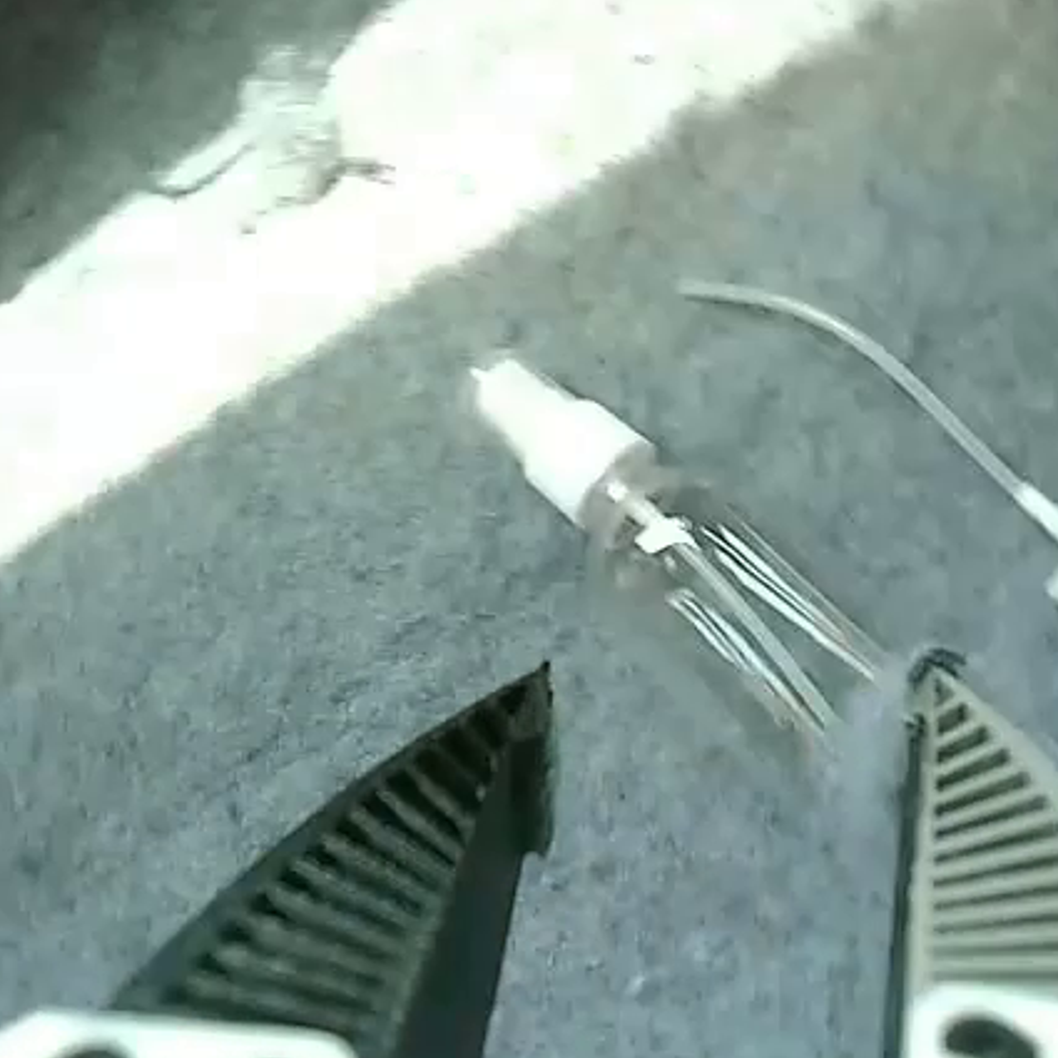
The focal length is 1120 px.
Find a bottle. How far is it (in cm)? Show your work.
Location: (772, 646)
Endpoints: (631, 596), (721, 503)
Size in pixels = sqrt((721 - 631)^2 + (596 - 503)^2) = 129 px
Real size ≈ 2.9 cm
Distance from the camera = focal length * real size / size in pixels = 1120 * 2.9 / 129 = 25.2 cm
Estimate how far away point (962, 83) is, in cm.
22.6
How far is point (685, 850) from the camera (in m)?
0.247
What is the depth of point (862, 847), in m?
0.232
